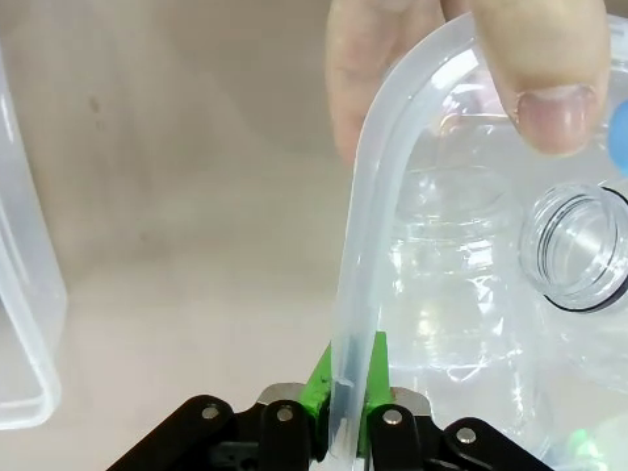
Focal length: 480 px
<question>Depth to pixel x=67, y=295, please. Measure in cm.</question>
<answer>31.7 centimetres</answer>
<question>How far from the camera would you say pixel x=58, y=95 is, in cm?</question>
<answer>25.6 centimetres</answer>
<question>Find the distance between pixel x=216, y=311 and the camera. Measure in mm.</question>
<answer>338 millimetres</answer>
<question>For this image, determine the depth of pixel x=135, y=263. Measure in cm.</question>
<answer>31.3 centimetres</answer>
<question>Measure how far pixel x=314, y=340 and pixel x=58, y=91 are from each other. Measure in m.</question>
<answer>0.254 metres</answer>
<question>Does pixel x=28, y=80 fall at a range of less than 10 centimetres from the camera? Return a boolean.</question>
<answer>False</answer>
